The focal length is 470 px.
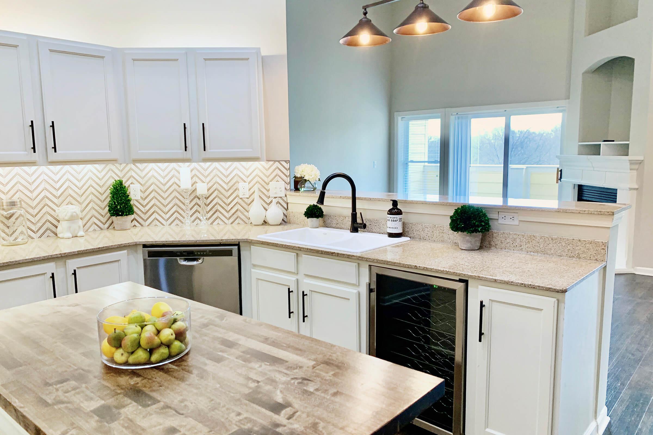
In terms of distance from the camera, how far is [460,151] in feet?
23.9

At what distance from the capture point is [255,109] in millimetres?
3527

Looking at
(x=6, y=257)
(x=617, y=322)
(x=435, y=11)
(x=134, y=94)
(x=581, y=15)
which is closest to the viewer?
(x=6, y=257)

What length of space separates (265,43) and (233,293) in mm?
1979

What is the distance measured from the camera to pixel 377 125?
7184mm

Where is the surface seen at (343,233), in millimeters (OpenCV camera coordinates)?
(118, 115, 3295)

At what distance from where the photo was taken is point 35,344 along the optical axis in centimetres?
144

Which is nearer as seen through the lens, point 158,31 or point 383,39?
point 383,39

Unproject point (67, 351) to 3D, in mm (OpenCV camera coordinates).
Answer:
(-757, 392, 1381)

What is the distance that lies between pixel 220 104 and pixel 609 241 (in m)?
2.65

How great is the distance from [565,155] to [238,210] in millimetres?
4785

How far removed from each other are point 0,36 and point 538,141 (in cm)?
633

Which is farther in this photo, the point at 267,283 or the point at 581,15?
the point at 581,15

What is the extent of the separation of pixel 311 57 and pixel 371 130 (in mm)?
1718

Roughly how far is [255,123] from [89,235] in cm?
148

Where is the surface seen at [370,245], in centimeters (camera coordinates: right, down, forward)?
(29, 18, 307)

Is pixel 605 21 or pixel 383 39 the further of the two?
pixel 605 21

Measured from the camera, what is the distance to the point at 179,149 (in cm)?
351

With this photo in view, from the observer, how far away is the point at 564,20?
6.18 m

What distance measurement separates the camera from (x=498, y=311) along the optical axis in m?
2.12

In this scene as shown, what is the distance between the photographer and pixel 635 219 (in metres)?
5.79

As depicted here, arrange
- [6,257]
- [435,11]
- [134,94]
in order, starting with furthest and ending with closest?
[435,11], [134,94], [6,257]

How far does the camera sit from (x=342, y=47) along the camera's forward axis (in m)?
6.11
